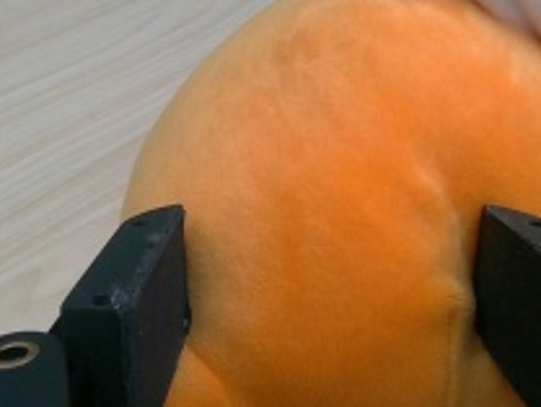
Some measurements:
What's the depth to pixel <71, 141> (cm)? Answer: The camera sees pixel <71, 141> at a depth of 24.6 cm.
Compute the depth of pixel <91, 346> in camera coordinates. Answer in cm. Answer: The depth of pixel <91, 346> is 6.7 cm.
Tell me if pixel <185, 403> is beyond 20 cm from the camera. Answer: No.
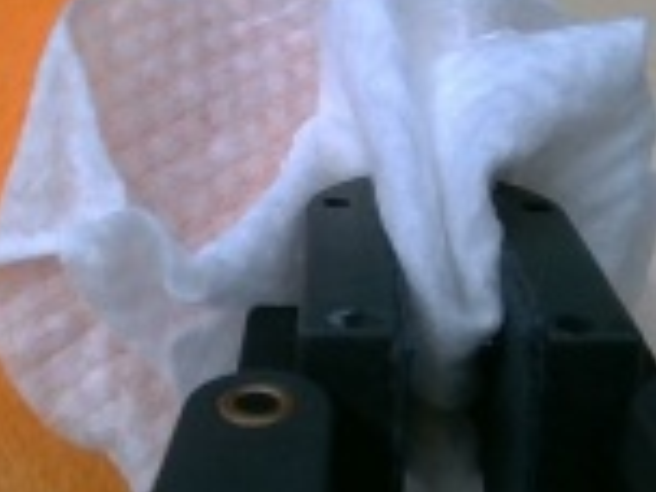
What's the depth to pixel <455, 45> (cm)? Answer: The camera sees pixel <455, 45> at a depth of 10.1 cm.
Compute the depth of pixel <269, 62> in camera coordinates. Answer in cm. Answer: The depth of pixel <269, 62> is 10.6 cm.
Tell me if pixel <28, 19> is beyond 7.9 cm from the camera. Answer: Yes.
